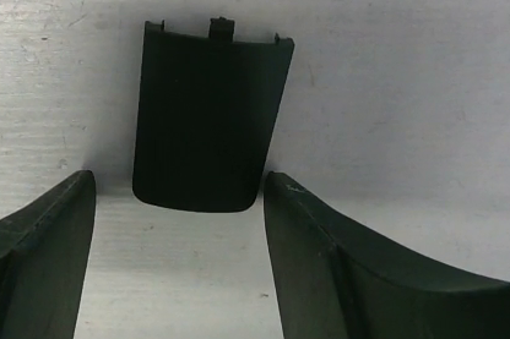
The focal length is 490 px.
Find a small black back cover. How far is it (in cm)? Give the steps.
Location: (210, 91)
Endpoints: (139, 109), (275, 120)
Size in pixels = sqrt((275 - 139)^2 + (120 - 109)^2) = 136 px
True size ≈ 3.7 cm
Depth = focal length * true size / size in pixels = 490 * 3.7 / 136 = 13.3 cm
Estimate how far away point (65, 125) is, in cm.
14.0
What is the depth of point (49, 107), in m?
0.137
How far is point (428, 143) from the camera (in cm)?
14.2
